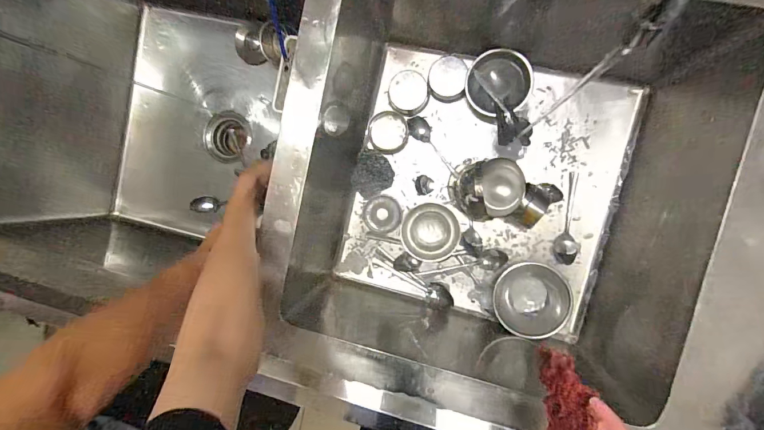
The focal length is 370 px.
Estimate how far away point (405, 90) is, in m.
0.70
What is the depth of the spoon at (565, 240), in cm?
69.2
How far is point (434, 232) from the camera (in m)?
0.69
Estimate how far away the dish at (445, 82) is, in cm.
69.8
